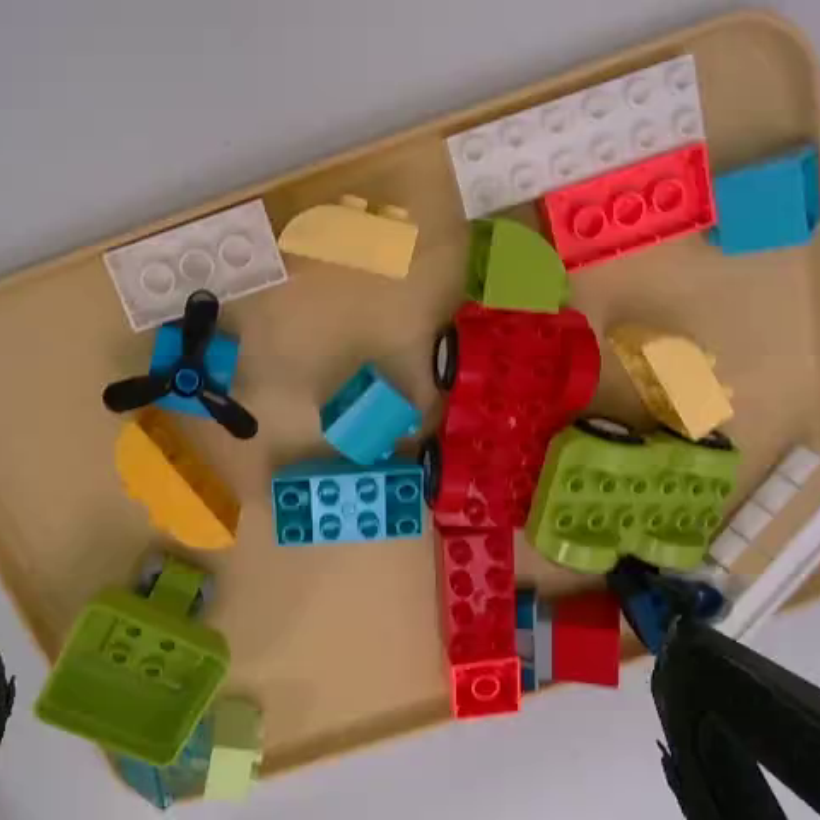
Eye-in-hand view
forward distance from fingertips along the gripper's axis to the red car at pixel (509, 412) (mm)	172
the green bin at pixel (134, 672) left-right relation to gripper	left
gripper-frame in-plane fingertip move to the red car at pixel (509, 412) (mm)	right 73 / down 44
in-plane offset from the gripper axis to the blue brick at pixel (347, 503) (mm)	right 8 / down 85
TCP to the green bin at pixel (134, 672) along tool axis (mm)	149
